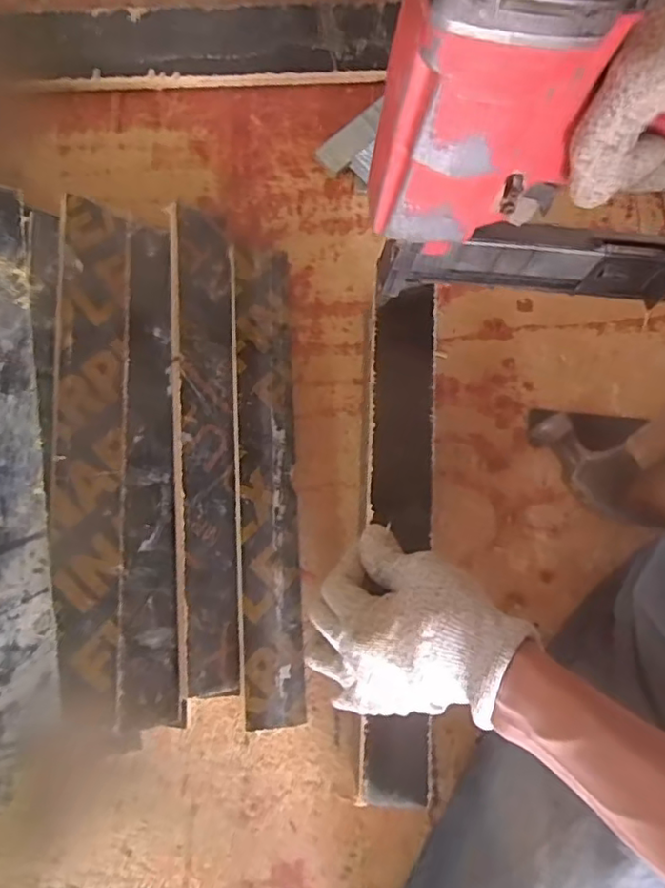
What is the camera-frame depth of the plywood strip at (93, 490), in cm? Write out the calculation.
Opposite edges: (93, 203), (80, 714)
True span across the line of sight ≈ 35.6 cm
Span in pixels = sqrt((93 - 80)^2 + (714 - 203)^2) = 511 px
Focal length ≈ 590 px
Distance = focal length * true span / span in pixels = 590 * 35.6 / 511 = 41.1 cm
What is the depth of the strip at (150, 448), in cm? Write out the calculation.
Opposite edges: (153, 228), (150, 725)
True span across the line of sight ≈ 36.5 cm
Span in pixels = sqrt((153 - 150)^2 + (725 - 228)^2) = 497 px
Distance = focal length * true span / span in pixels = 590 * 36.5 / 497 = 43.3 cm
